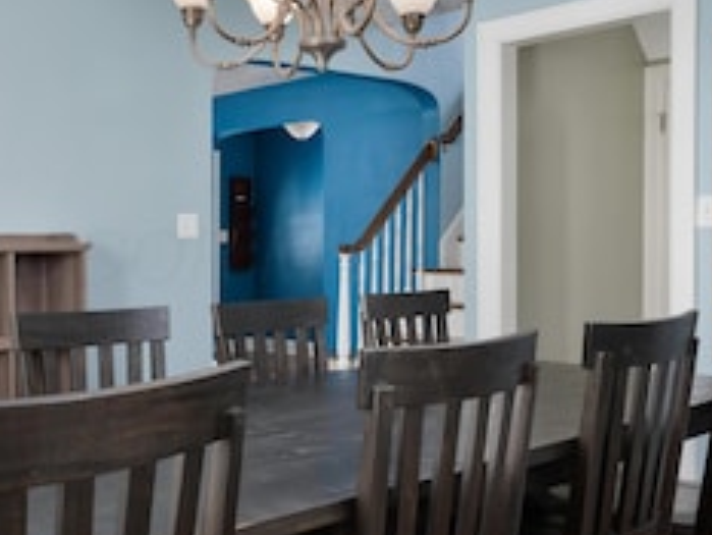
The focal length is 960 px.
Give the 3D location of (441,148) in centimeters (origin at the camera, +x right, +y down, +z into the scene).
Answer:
(50, -75, 621)

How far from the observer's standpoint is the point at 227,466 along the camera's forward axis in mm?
1163

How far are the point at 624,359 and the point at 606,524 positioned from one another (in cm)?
36

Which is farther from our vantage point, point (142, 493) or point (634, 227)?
point (634, 227)

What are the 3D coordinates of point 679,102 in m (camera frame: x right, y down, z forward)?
(1.23, -0.64, 3.96)

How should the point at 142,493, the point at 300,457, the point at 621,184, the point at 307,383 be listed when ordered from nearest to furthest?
the point at 142,493, the point at 300,457, the point at 307,383, the point at 621,184

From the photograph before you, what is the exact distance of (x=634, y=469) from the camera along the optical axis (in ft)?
6.67

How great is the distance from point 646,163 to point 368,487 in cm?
419

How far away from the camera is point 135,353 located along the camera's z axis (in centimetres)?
253

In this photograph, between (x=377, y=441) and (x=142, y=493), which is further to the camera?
(x=377, y=441)

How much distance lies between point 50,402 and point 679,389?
1530 millimetres

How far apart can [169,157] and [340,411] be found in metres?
2.44

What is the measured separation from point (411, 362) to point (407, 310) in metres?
1.83

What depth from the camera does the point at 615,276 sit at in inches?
217

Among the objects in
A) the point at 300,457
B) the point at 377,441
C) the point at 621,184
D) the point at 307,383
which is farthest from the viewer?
the point at 621,184

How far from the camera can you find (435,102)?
7.00 meters

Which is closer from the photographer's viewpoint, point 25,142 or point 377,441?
point 377,441

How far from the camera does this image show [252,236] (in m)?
9.97

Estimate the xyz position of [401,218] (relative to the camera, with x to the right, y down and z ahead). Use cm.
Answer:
(25, -31, 616)

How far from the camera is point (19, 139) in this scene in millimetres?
3829

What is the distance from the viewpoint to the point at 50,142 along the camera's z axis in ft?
12.9

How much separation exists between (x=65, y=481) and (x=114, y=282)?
132 inches

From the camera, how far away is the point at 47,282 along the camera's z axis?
3.70 metres
